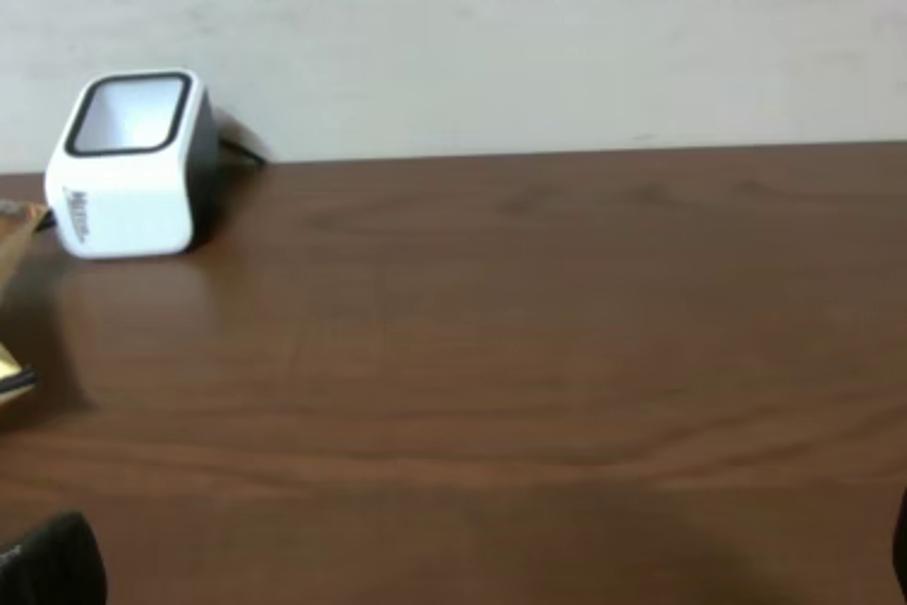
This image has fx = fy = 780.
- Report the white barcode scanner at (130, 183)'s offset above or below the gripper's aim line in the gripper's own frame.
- 2.8 inches down
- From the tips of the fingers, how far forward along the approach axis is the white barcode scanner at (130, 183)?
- about 14.9 inches
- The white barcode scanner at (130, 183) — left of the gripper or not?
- yes
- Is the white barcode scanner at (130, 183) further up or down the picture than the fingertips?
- up
